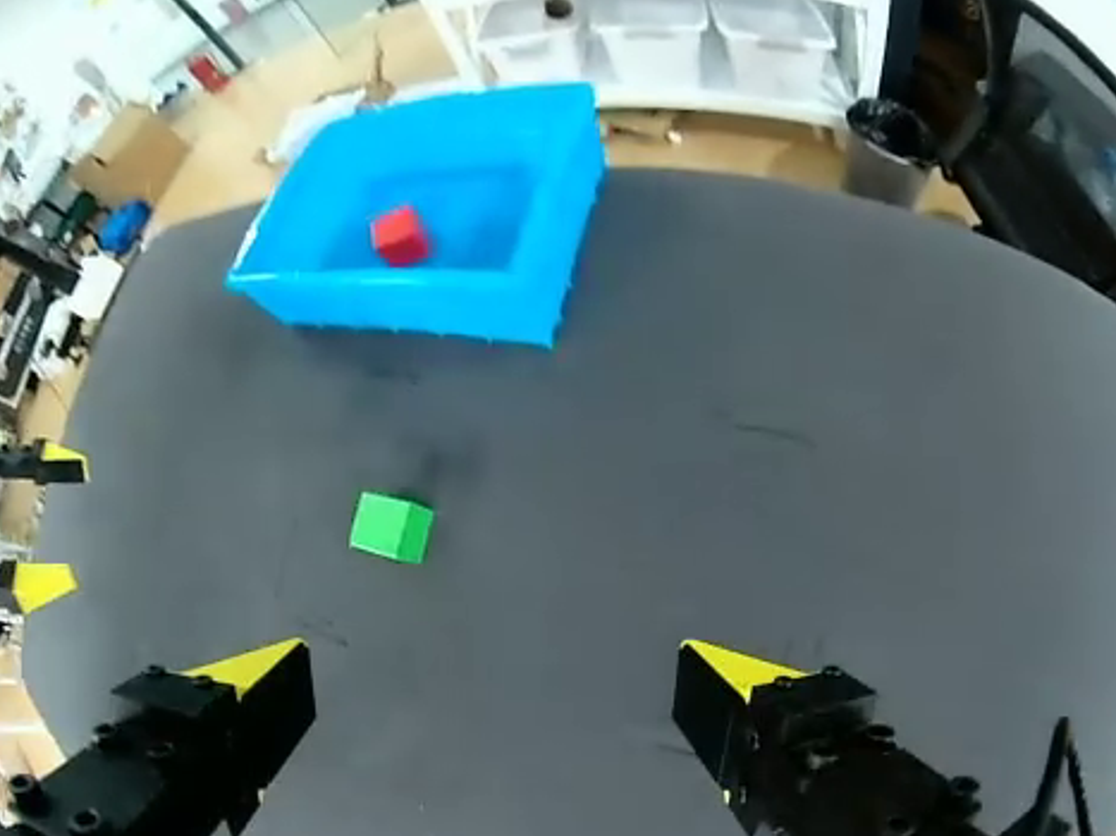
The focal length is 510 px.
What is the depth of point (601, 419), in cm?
25.5
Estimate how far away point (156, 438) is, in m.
0.375
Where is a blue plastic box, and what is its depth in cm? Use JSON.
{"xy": [498, 166], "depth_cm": 32.7}
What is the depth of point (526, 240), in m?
0.212
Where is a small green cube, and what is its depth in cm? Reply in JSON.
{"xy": [390, 529], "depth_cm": 24.5}
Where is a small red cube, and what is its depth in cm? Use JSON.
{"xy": [402, 242], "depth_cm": 30.0}
